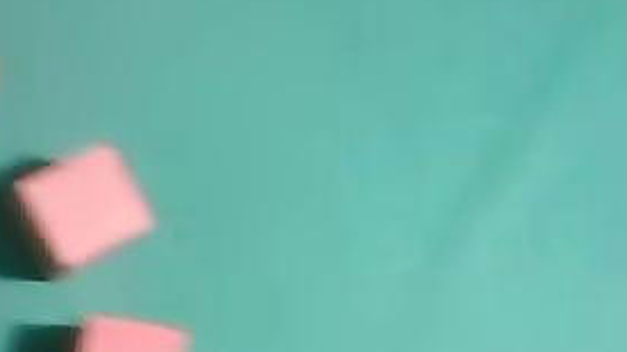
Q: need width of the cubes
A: 3.7cm
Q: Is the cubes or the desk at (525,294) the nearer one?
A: the cubes
